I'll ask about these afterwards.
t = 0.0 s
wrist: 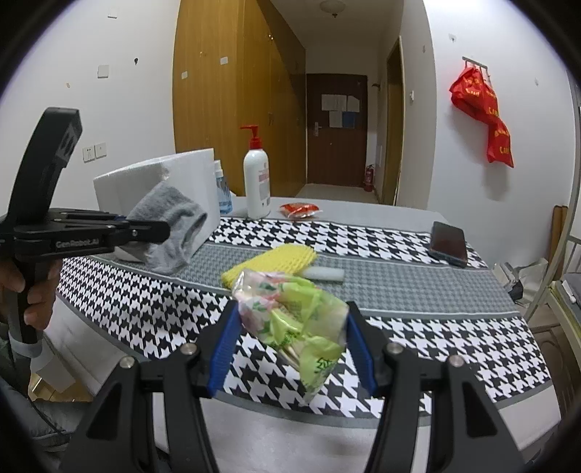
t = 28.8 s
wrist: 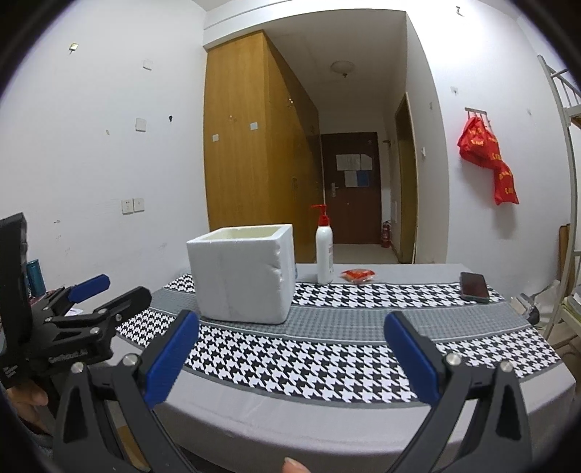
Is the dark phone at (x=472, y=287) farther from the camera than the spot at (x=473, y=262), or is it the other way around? I'd go with the spot at (x=473, y=262).
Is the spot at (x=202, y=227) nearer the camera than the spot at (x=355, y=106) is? Yes.
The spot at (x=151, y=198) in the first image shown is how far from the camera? Close to 0.18 meters.
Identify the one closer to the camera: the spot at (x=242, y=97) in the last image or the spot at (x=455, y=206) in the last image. The spot at (x=455, y=206) in the last image sits closer.
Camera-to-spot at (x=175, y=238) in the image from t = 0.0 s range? 0.18 meters from the camera.
